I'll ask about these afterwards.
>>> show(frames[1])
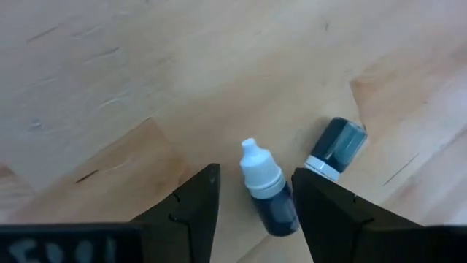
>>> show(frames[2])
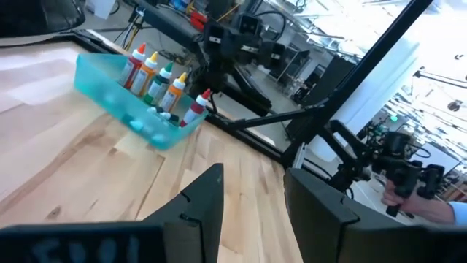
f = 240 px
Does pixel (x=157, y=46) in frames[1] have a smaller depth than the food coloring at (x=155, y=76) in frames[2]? yes
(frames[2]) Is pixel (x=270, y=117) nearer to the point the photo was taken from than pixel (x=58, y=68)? no
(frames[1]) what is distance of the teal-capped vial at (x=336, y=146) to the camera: 4.5 inches
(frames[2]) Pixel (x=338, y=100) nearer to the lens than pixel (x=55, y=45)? no
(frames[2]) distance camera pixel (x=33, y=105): 14.7 inches
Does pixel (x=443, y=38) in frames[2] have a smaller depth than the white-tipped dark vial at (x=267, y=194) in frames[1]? no
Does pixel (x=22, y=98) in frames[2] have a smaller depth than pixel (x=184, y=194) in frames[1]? no
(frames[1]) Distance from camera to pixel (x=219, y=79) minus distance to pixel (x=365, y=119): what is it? -1.3 inches
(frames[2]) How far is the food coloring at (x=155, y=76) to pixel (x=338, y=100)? 20.2 inches
